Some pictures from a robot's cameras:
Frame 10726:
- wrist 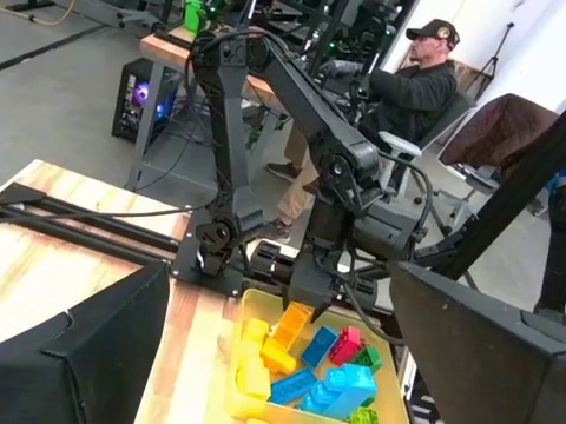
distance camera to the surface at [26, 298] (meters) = 0.509
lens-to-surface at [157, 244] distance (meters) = 0.683
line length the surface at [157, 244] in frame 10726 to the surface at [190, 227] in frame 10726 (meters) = 0.076
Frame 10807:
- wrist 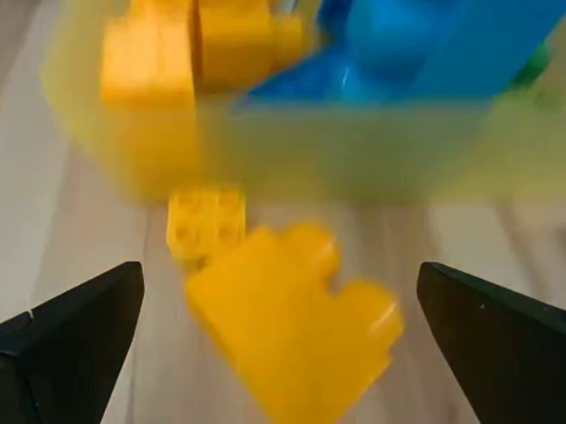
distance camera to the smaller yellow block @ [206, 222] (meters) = 0.153
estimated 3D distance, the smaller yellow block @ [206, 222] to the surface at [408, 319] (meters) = 0.095
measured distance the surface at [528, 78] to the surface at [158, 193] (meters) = 0.201
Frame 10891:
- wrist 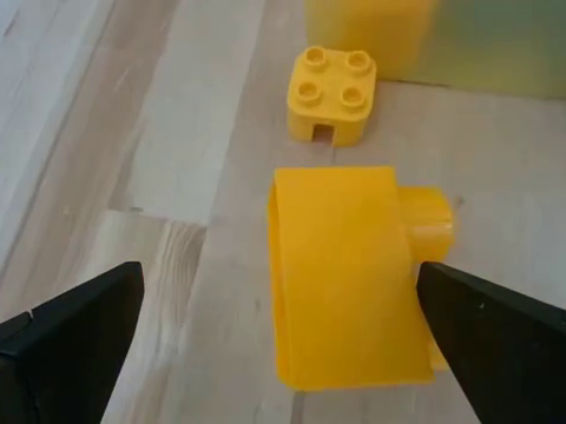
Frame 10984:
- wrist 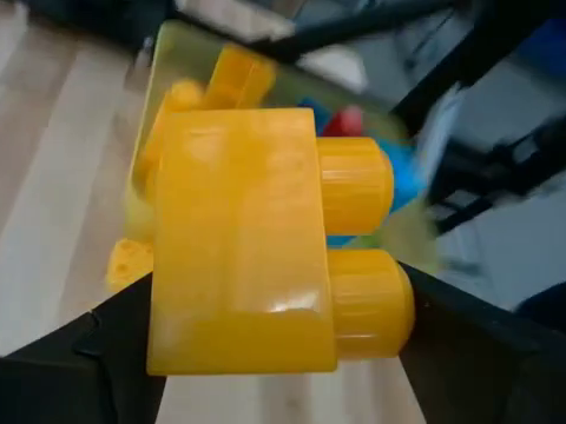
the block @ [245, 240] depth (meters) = 0.084
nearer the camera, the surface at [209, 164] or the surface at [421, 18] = surface at [209, 164]
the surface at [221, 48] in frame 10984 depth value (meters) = 0.336
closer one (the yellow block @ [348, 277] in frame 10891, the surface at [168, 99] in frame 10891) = yellow block @ [348, 277] in frame 10891
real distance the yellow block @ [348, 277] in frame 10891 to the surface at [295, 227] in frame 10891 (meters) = 0.021
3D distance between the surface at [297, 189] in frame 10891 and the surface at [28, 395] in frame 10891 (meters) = 0.088
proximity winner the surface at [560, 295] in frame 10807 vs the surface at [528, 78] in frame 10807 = surface at [560, 295] in frame 10807
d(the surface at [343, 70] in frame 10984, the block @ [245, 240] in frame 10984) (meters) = 0.516
